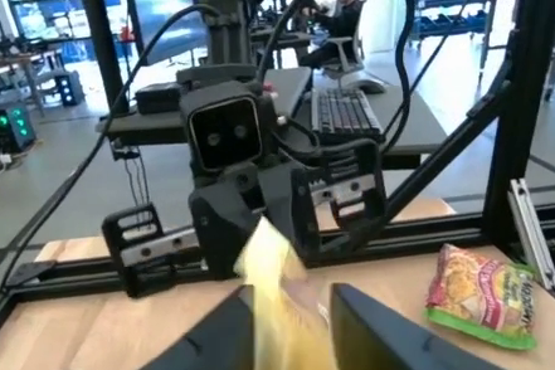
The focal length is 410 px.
The separation between the fingertips and the packet seen at (481, 288) measures 43.7 cm.
